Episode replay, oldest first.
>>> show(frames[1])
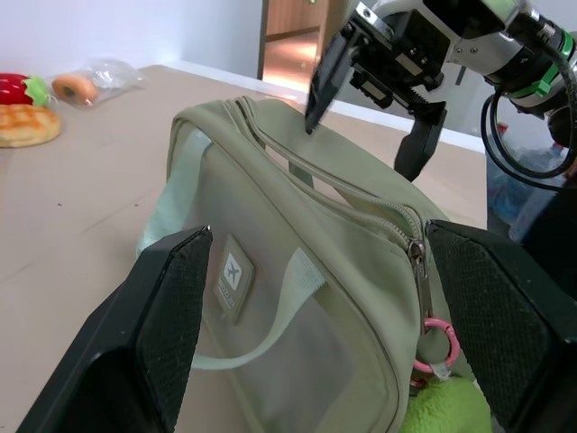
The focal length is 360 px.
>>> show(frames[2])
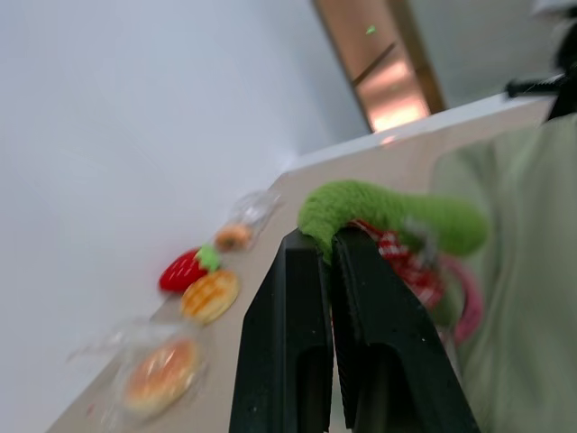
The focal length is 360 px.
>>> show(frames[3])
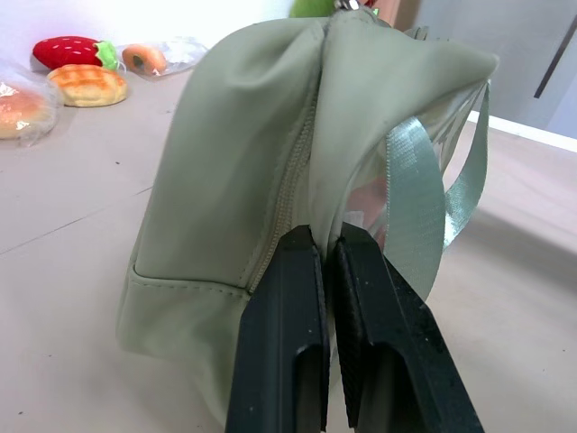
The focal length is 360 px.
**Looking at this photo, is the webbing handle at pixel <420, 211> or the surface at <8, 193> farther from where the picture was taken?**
The surface at <8, 193>

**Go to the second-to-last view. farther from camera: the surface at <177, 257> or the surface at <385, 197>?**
The surface at <177, 257>

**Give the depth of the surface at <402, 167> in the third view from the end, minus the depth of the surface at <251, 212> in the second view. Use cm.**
-42.5 cm

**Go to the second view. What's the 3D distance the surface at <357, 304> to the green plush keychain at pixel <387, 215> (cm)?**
Approx. 4.0 cm

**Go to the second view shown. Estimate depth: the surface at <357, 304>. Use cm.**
Approx. 6.5 cm

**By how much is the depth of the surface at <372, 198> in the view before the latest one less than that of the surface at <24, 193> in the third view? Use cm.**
18.5 cm

